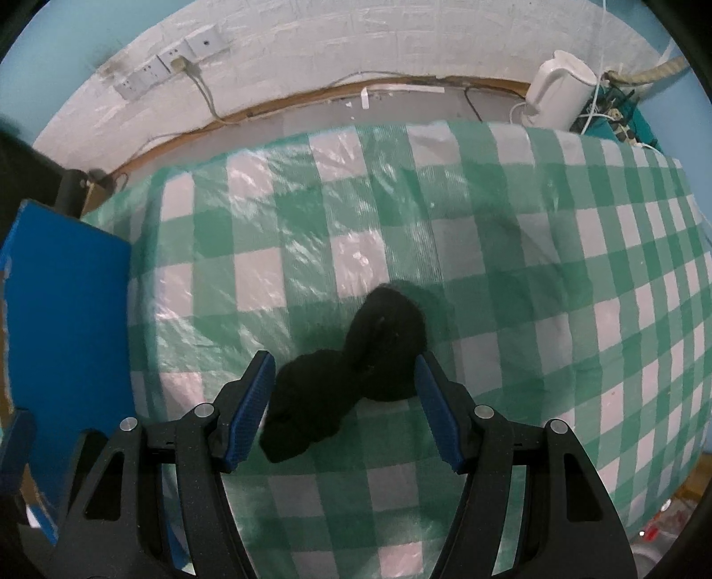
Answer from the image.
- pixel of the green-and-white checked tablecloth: [533, 267]
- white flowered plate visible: no
